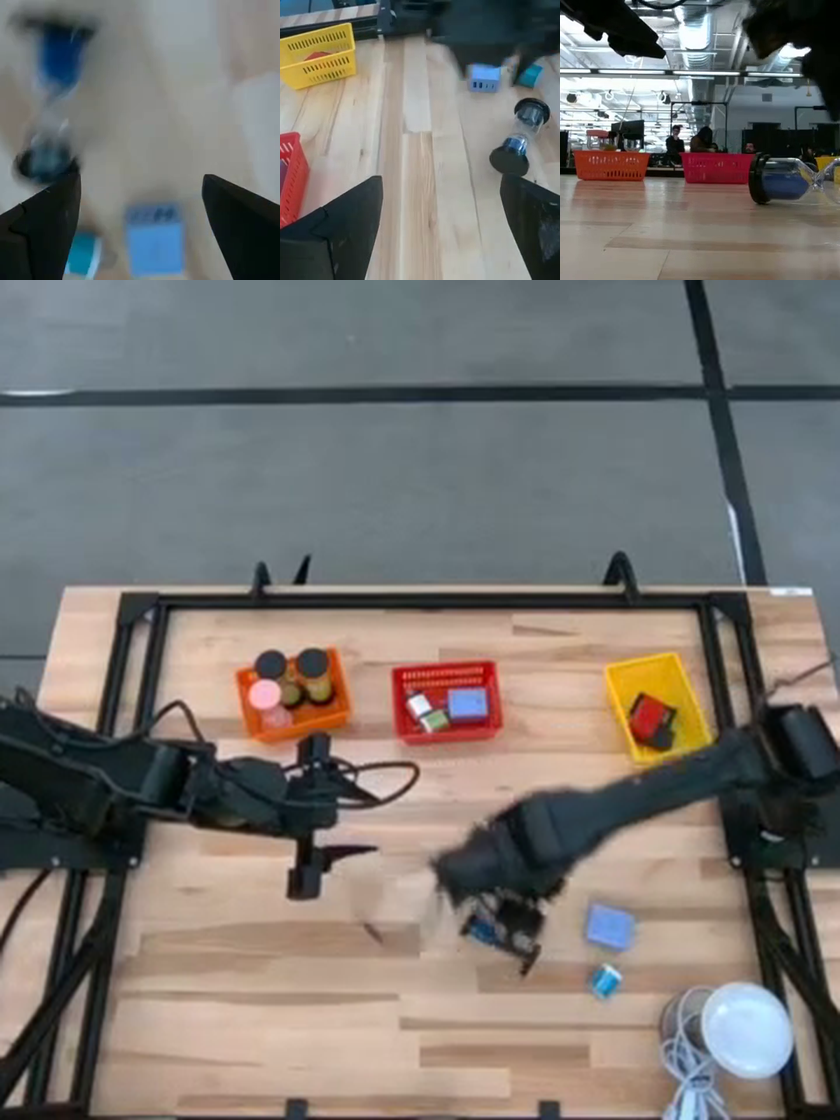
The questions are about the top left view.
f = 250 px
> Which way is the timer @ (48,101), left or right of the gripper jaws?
left
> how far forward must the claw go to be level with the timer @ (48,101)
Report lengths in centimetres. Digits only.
8.4
